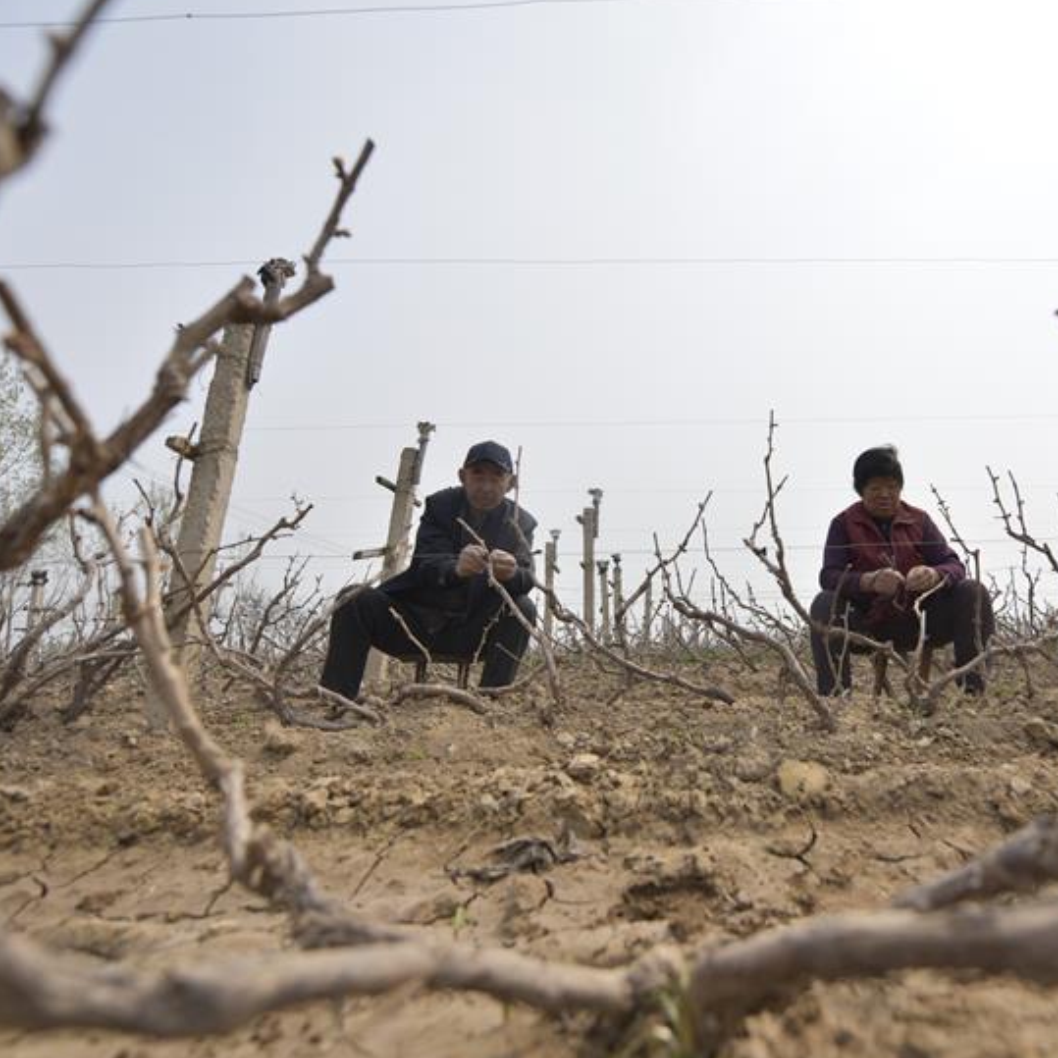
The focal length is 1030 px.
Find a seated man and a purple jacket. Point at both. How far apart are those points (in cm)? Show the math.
Seated man: at (448, 583), depth ≈ 373.9 cm
Purple jacket: at (884, 554), depth ≈ 383.2 cm
Offset in the image plane ≈ 160.6 cm
Depth offset = 383.2 - 373.9 = 9.3 cm
Total distance = √(offset in the image plane² + depth offset²) = √(160.6² + 9.3²) = 160.9 cm
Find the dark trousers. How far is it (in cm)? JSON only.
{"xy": [442, 640], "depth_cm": 381.4}
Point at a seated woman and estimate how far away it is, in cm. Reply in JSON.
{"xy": [892, 580], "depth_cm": 351.4}
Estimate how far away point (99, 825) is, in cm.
219.1
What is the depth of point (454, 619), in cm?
379.7
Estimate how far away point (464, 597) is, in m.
3.812
